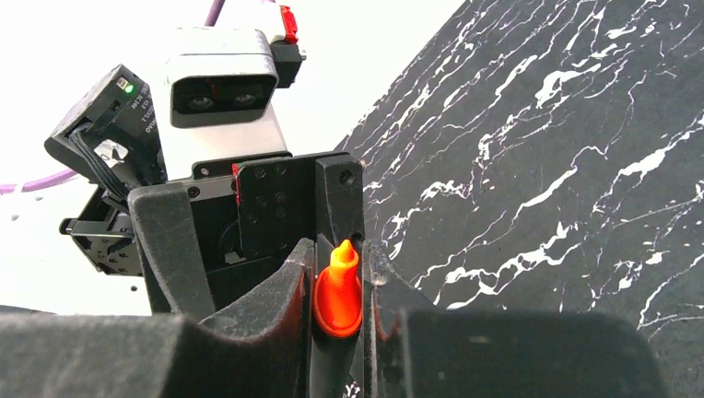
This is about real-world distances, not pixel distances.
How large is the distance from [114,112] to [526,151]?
0.308m

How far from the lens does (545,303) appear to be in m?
0.271

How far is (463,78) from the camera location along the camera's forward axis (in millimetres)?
467

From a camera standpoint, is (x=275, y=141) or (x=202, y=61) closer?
(x=202, y=61)

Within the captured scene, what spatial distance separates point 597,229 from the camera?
266mm

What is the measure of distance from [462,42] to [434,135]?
0.143m

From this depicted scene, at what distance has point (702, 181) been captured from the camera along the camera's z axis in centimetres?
23.2

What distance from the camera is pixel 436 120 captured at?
1.540 ft

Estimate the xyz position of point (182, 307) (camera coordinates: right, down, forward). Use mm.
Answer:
(-69, 44, 163)

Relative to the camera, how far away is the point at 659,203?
24.4 cm

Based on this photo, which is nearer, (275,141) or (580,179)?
(275,141)

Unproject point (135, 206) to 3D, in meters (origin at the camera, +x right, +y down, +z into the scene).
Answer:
(-0.084, 0.003, 0.157)

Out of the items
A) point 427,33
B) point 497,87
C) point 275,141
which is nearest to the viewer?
point 275,141

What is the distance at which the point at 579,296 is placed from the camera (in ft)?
0.840

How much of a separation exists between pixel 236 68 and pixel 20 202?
24.5 cm

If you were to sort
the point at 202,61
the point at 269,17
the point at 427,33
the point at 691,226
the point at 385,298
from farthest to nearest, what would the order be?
the point at 427,33 > the point at 691,226 > the point at 269,17 > the point at 202,61 > the point at 385,298

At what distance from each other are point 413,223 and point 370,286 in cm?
32.6

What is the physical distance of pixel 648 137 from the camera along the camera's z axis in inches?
10.56

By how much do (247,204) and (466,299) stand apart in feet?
0.687

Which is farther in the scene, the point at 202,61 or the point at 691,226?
the point at 691,226

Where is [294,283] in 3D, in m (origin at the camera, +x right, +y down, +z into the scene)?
(-0.014, 0.021, 0.098)

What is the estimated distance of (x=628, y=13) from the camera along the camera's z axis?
32.9 centimetres

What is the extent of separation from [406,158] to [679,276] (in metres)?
0.302
